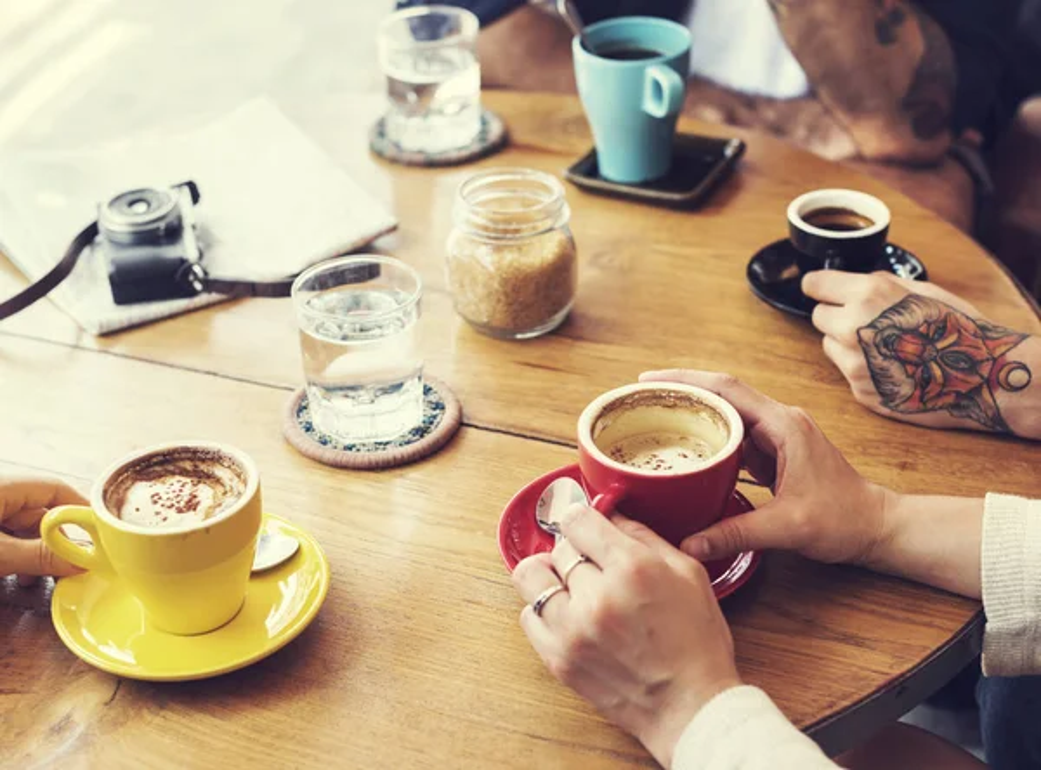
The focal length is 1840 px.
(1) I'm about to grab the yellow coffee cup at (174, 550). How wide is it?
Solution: About 9.4 centimeters across.
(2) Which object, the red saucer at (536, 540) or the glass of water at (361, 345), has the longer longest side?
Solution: The red saucer, by longest dimension.
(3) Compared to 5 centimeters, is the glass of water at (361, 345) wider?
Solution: yes
